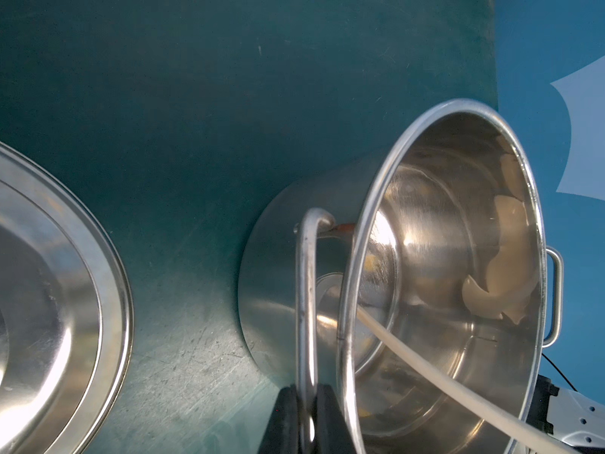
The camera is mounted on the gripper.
1. How far sideways must you move the gripper to be aligned with the pot located at (x=433, y=252)? (Unit: inches)
5.9 right
2. The pot located at (x=433, y=252) is how far from the camera? (Unit: inches) Just the number.
12.2
